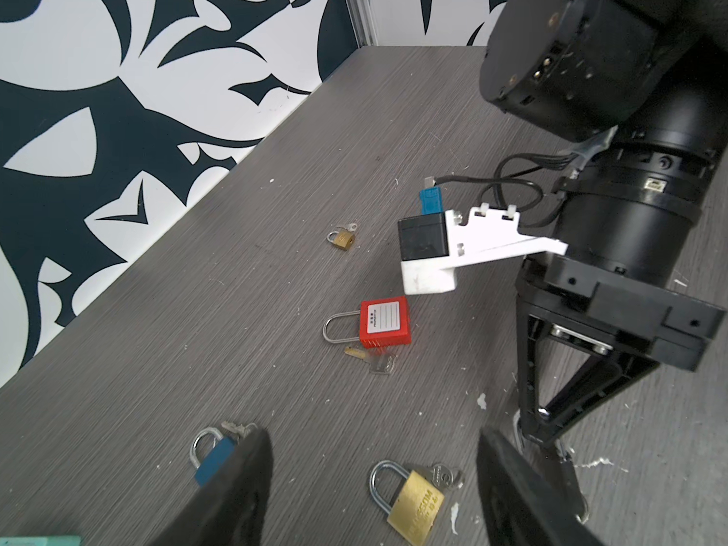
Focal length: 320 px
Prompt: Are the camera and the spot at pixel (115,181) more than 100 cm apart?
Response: No

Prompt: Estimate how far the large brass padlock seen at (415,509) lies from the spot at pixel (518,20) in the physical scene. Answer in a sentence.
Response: The straight-line distance between the spot at pixel (518,20) and the large brass padlock seen at (415,509) is 27.2 cm.

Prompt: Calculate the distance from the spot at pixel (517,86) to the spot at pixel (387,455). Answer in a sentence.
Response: The spot at pixel (517,86) and the spot at pixel (387,455) sit about 24.6 cm from each other.

